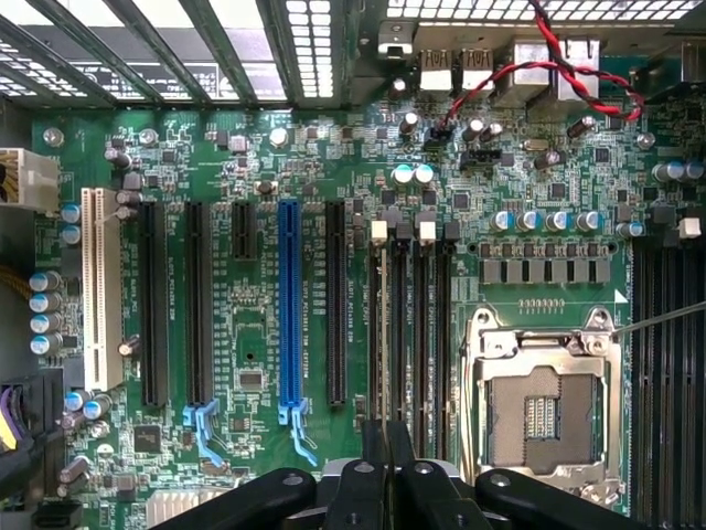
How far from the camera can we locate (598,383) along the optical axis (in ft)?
0.664

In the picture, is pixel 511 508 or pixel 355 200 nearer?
pixel 511 508

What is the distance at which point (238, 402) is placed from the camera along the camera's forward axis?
19.9cm

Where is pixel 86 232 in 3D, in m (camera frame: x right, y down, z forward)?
(-0.112, -0.016, 0.181)

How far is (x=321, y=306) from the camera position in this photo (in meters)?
0.200

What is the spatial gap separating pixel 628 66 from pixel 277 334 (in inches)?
7.85

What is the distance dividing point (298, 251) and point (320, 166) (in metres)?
0.041

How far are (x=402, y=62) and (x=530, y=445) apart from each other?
0.603ft

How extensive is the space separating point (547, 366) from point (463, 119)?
0.120 meters

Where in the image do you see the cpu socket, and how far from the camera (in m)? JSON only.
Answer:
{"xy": [541, 409], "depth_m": 0.201}

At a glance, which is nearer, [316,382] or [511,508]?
[511,508]

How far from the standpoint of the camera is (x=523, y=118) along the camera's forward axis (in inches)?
7.90

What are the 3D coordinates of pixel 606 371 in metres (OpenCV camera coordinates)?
(0.119, 0.048, 0.202)

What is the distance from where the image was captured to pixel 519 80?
0.173m

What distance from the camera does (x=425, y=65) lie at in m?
0.182

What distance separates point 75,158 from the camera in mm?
194

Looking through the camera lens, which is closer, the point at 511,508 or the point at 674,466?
the point at 511,508

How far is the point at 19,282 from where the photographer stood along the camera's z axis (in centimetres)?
18.8
